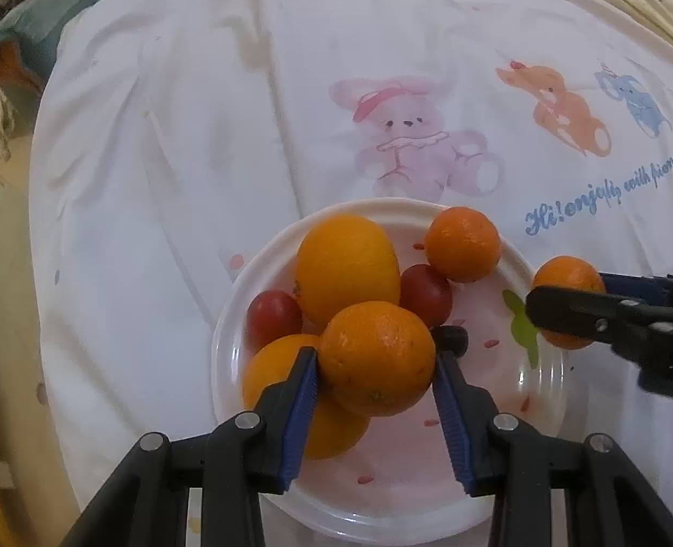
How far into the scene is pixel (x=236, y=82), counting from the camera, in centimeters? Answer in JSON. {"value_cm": 26.0}
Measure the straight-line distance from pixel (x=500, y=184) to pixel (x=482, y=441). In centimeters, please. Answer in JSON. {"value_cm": 20.4}
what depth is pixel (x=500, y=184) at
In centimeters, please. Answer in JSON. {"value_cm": 21.8}
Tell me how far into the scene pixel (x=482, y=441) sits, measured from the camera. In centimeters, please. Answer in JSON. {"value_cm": 6.8}
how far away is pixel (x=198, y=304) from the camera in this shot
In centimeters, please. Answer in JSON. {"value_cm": 19.1}
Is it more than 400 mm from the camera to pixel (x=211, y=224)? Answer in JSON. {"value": false}
